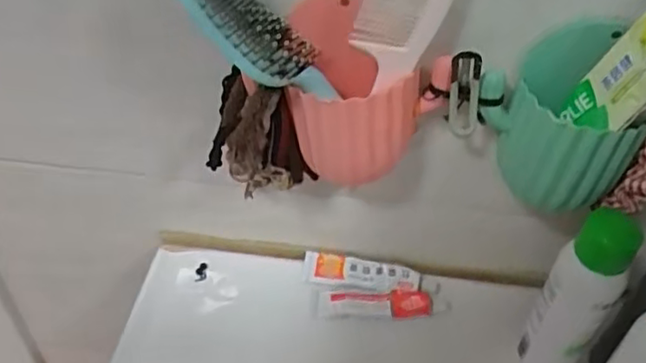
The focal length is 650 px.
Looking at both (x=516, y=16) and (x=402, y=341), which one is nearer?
(x=516, y=16)

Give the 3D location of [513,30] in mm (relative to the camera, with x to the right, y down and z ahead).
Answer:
(119, -94, 403)

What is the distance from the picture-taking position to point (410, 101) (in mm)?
417

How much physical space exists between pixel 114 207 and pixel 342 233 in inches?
8.00

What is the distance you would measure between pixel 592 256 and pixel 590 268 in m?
0.01

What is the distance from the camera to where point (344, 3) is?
0.40 m

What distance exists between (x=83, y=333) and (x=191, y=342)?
279 millimetres

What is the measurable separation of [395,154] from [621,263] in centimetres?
15.7

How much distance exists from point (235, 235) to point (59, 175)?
0.15 m

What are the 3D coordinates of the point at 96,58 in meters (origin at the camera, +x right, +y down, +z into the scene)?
(-0.160, -0.087, 0.465)

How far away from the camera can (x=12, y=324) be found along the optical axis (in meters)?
0.73

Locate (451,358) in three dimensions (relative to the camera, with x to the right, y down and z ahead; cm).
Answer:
(10.1, 13.9, 51.4)

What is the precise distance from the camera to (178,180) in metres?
0.52

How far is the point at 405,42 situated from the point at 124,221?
1.094 feet

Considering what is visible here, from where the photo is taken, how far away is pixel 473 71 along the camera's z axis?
40.1 centimetres

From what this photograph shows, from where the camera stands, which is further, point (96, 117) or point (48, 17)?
point (96, 117)

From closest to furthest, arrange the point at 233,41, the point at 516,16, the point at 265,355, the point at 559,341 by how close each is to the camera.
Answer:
the point at 233,41 → the point at 516,16 → the point at 559,341 → the point at 265,355

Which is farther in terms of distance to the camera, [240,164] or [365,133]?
[240,164]

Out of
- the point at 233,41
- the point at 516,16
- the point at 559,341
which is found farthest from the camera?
the point at 559,341

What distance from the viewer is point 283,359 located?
0.51m

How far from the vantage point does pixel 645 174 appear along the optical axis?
418 millimetres

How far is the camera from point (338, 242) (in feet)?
1.82

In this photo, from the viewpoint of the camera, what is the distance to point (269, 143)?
440 millimetres
